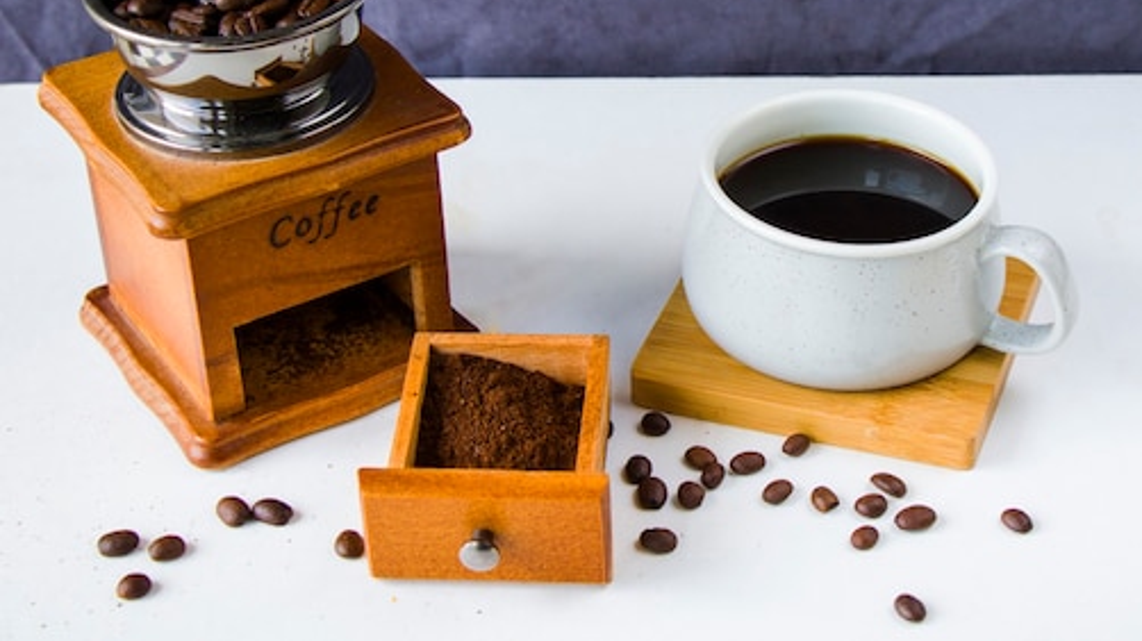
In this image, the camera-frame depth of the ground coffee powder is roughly 862 millimetres.
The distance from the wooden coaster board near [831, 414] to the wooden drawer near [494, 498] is 118 millimetres.
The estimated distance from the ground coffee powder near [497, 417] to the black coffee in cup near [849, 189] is 142 millimetres.
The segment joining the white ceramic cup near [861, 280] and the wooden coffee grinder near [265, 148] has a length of 178 millimetres.
